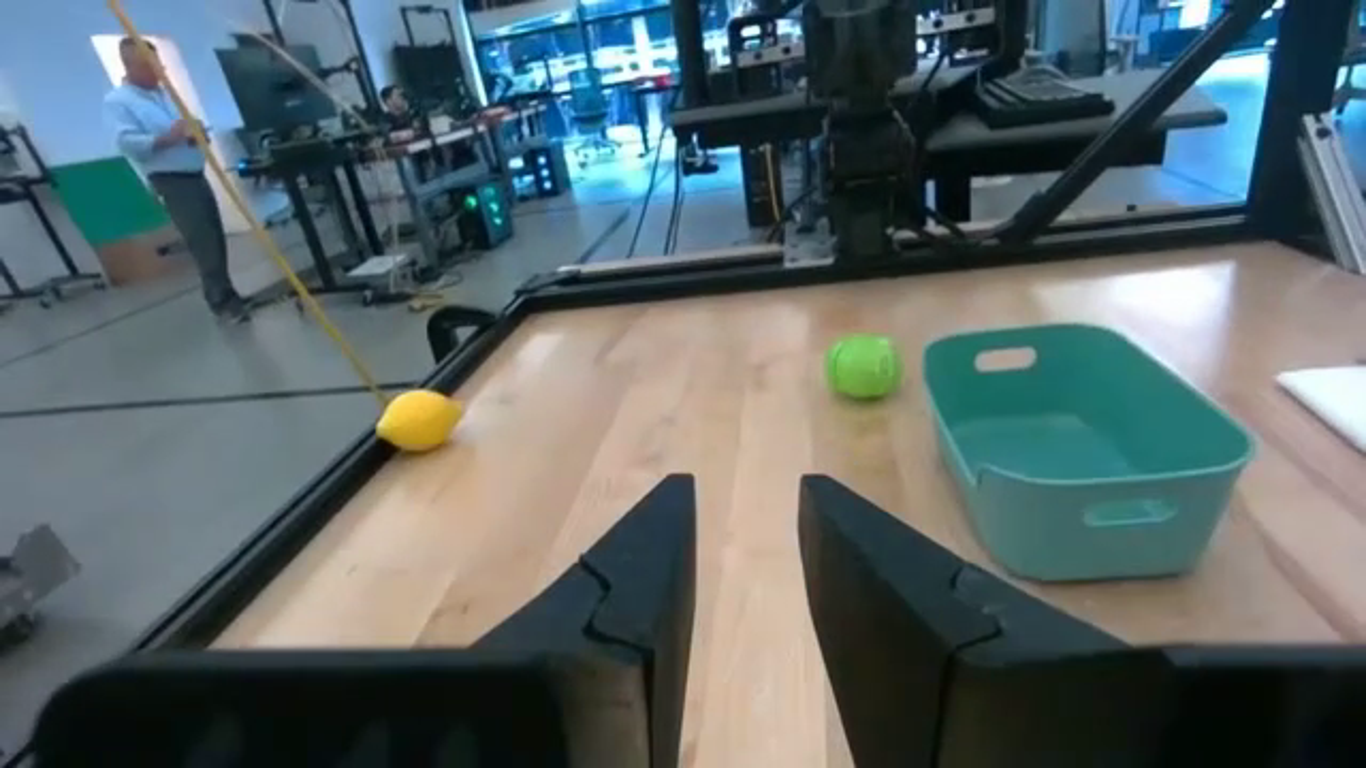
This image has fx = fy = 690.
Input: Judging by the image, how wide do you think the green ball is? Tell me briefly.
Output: Maybe 48 millimeters.
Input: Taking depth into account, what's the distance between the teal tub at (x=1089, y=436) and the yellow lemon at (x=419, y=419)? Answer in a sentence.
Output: I'd say 414 millimeters.
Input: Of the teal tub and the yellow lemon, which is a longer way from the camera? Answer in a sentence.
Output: The yellow lemon lies farther out.
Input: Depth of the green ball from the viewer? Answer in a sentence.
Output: I'd say 444 millimeters.
